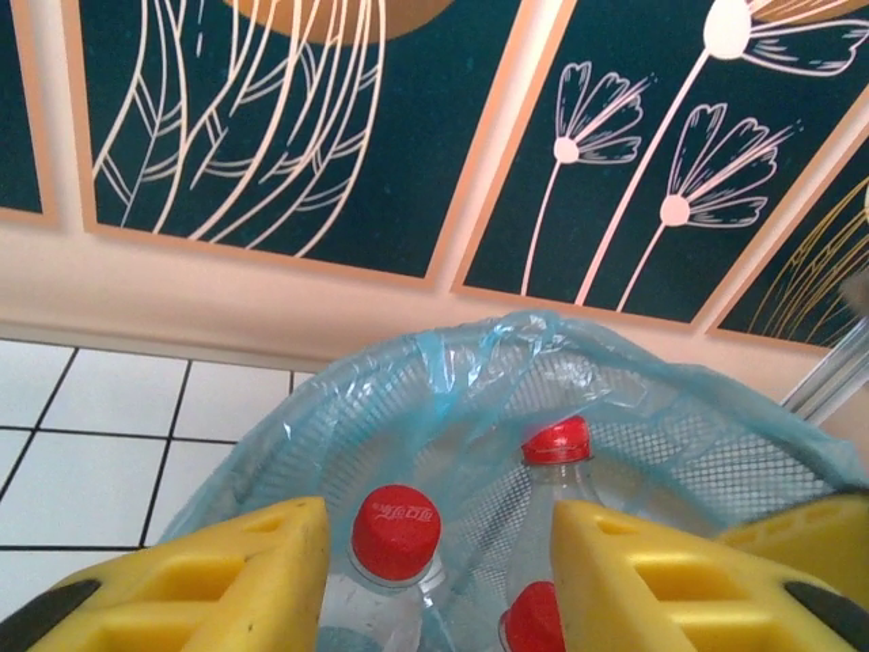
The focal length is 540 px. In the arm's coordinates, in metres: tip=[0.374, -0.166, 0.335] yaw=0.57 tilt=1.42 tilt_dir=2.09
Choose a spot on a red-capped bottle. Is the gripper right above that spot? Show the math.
Red-capped bottle: at (395, 530)
Spot straight below the gripper: below the image
Error right in the image ~ 0.012 m
Error up in the image ~ 0.052 m
Image right, in the arm's axes = (cos(yaw), sin(yaw)) = (cos(0.57), sin(0.57)) = (0.842, 0.540)
Image up, in the arm's axes = (-sin(yaw), cos(yaw)) = (-0.540, 0.842)
Move = error right * image right + error up * image up = 0.012 * (0.842, 0.540) + 0.052 * (-0.540, 0.842) = (-0.018, 0.050) m
New position = tip + move = (0.374, -0.166) + (-0.018, 0.050) = (0.356, -0.116) m
Length of the move = sqrt((-0.018)**2 + 0.050**2) = 0.053 m
Lined up (within 0.02 m)? 0.053 >= 0.02, so no
